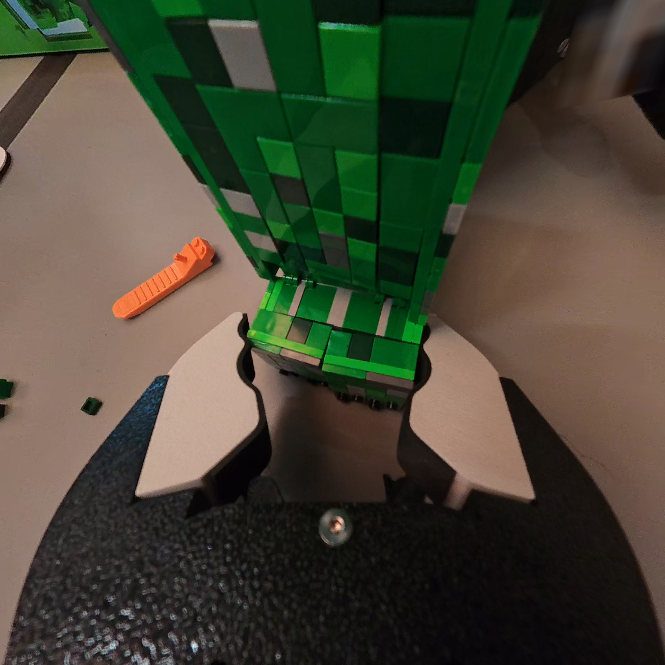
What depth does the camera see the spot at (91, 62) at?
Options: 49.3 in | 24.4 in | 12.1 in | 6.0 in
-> 12.1 in
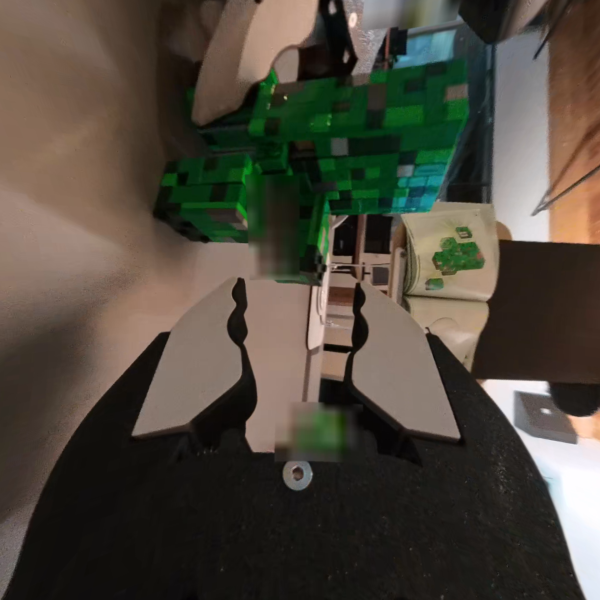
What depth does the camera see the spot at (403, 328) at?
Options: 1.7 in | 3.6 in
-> 3.6 in
